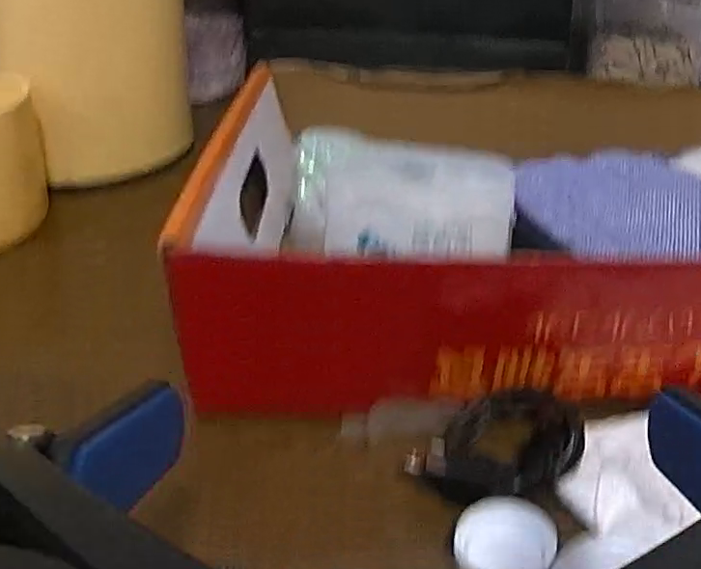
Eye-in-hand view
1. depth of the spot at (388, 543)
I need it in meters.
roughly 0.210 m
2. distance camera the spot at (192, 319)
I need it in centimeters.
roughly 23.4 cm
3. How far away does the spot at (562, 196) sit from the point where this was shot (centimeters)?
roughly 33.7 cm
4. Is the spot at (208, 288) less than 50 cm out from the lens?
yes
